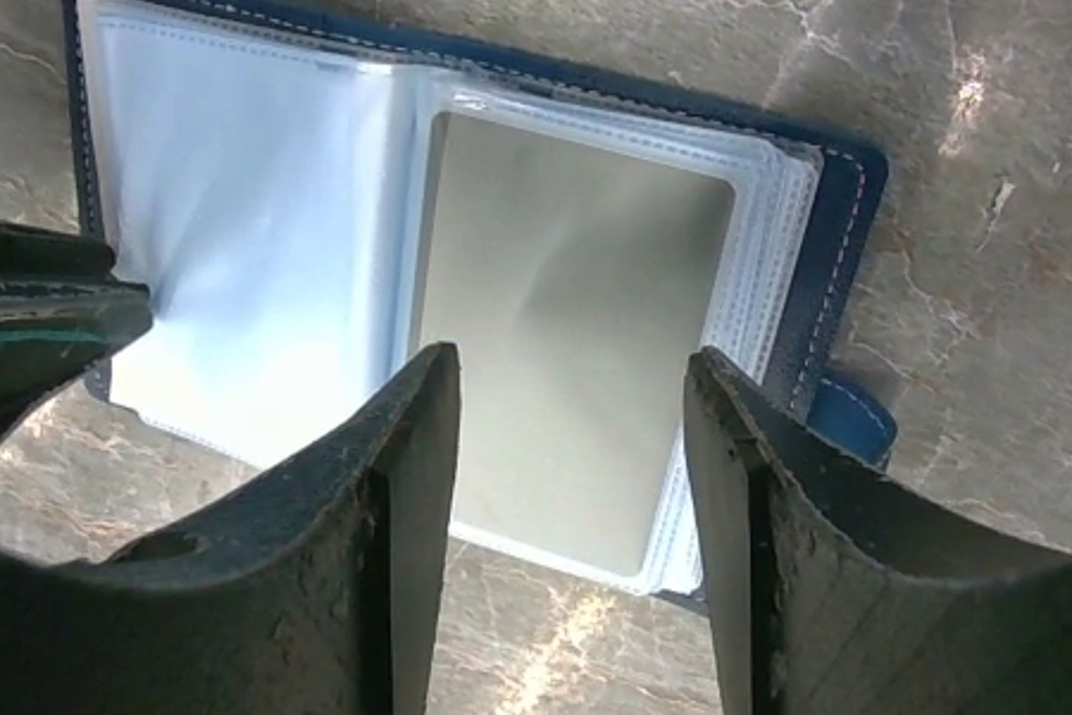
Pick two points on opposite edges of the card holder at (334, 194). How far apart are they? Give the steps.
True size ≈ 15.8 cm
Edge pixels: (78, 199), (819, 381)
Size in pixels = √((819 - 78)² + (381 - 199)²) = 763 px
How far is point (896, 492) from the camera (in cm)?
8.9
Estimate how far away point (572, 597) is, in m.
0.208
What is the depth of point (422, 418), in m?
0.114
